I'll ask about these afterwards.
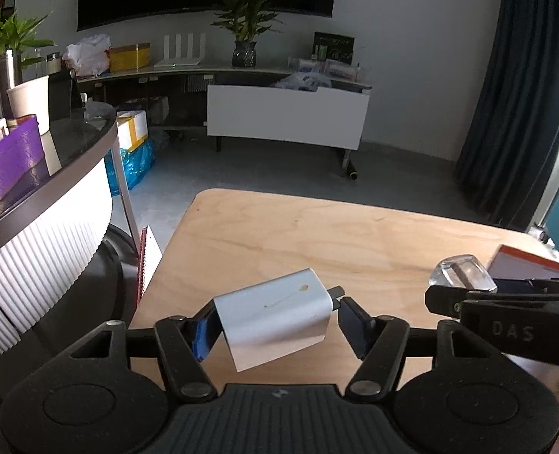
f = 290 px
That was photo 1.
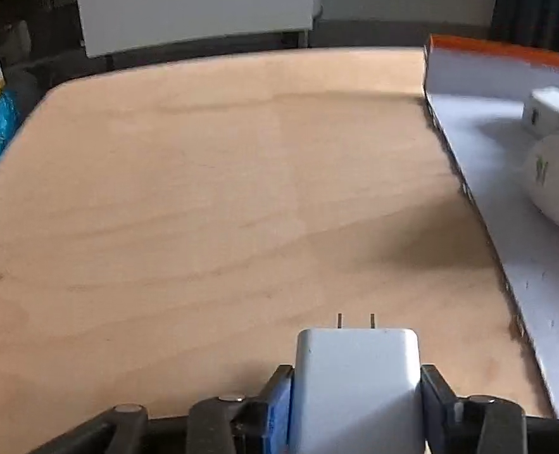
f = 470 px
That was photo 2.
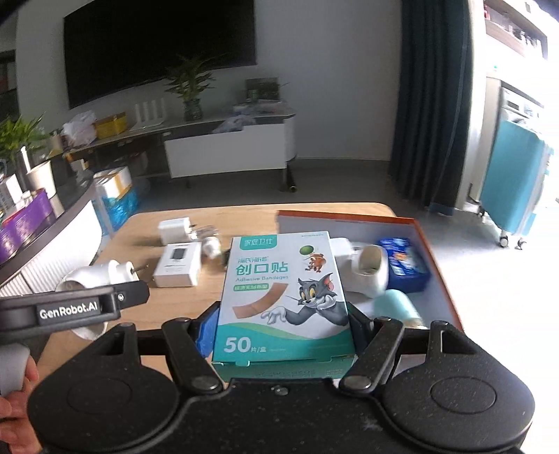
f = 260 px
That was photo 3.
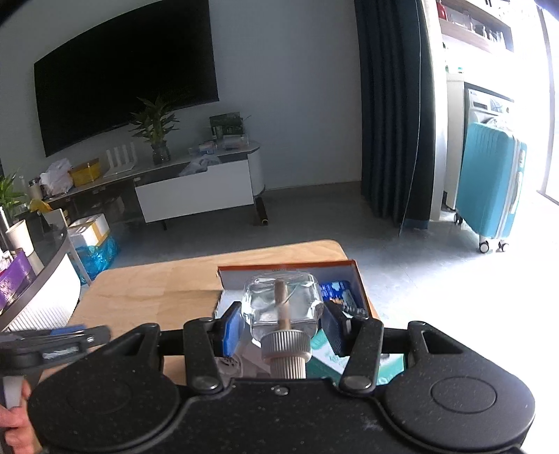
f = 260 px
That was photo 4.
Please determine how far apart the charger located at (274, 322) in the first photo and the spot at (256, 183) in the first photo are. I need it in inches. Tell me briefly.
Around 39.2 inches, point to point.
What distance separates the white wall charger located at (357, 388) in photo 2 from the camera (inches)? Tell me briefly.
Roughly 4.7 inches from the viewpoint.
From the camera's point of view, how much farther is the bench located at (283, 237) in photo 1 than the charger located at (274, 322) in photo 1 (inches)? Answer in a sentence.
The bench located at (283, 237) in photo 1 sits 6.8 inches further back.
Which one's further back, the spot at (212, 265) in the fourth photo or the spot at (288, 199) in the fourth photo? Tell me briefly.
The spot at (288, 199) in the fourth photo, I'd say.
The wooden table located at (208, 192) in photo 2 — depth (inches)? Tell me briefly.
9.6 inches.
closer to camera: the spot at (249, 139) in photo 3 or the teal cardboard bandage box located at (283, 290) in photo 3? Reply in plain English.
The teal cardboard bandage box located at (283, 290) in photo 3, I think.
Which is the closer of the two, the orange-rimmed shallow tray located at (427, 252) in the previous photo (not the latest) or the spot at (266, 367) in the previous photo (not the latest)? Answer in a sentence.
The spot at (266, 367) in the previous photo (not the latest) is in front.
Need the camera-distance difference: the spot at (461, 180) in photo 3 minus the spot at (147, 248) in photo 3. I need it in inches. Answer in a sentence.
The gap is 25.1 inches.
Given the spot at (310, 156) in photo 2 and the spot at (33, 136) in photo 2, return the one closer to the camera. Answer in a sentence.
The spot at (310, 156) in photo 2 sits closer.
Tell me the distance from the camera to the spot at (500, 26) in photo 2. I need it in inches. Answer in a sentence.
Its depth is about 53.2 inches.
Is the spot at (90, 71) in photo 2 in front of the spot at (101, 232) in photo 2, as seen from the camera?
no
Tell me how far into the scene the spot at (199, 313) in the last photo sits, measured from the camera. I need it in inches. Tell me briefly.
About 14.8 inches.
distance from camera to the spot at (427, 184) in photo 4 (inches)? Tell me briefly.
40.9 inches from the camera.
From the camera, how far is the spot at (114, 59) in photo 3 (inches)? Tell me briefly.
39.1 inches.
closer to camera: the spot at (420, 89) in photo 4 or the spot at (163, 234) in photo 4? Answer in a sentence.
The spot at (420, 89) in photo 4 is the nearer one.
